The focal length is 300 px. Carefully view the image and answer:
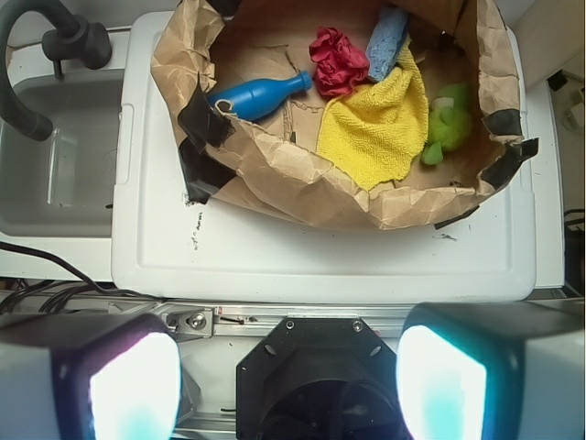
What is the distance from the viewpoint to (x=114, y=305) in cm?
28.7

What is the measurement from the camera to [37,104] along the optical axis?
30.7cm

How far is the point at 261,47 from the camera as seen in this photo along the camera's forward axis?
0.911 ft

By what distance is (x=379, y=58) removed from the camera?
9.64 inches

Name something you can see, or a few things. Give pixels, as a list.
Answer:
- blue bottle (255, 94)
- grey sink (55, 165)
- brown paper bowl (301, 183)

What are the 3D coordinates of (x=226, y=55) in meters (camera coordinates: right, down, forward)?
(-0.049, -0.158, 0.277)

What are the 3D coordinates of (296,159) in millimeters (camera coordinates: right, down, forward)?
(10, -38, 174)

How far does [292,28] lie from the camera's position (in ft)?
0.895

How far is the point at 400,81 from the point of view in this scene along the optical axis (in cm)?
24.7

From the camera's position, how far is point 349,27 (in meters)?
0.269

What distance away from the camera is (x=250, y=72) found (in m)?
0.276
